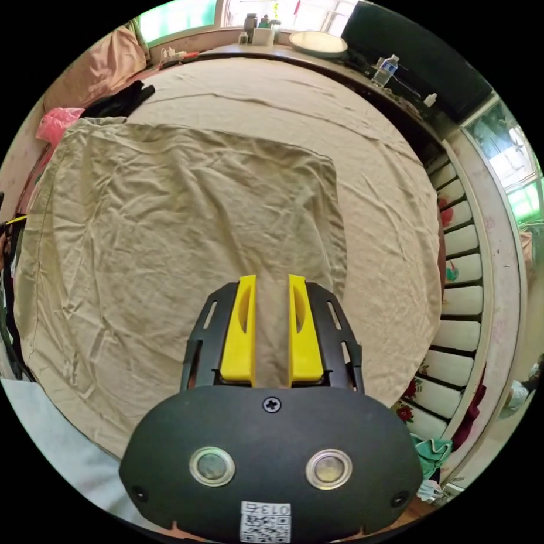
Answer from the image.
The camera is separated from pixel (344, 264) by 0.205 metres.
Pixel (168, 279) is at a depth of 0.171 metres.
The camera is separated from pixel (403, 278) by 0.231 metres.
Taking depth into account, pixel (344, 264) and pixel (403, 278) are 0.137 metres apart.
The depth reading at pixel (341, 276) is 0.202 metres.
